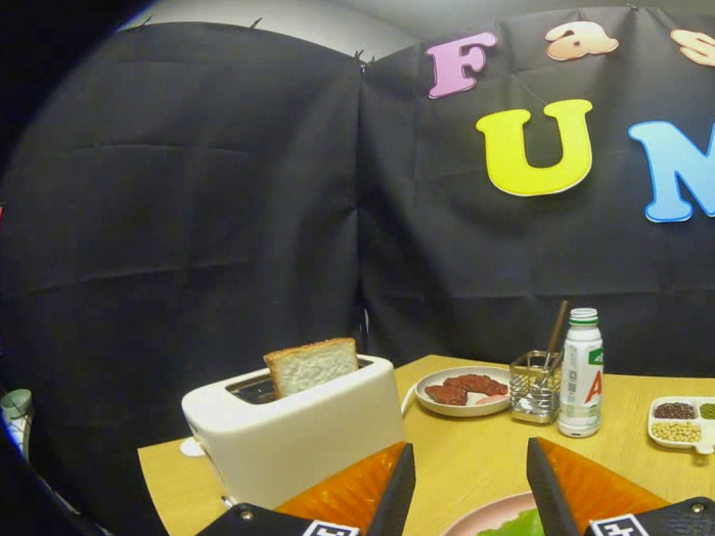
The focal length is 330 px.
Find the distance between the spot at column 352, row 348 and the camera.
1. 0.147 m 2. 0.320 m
2
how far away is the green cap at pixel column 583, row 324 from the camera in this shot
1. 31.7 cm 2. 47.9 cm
1
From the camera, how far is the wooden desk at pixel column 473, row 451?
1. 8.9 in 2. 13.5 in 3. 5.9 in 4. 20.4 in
2
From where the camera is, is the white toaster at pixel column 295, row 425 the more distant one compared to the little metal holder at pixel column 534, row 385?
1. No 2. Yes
1
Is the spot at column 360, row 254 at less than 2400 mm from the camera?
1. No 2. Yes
2
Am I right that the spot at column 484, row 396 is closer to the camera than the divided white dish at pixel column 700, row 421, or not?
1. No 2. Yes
1
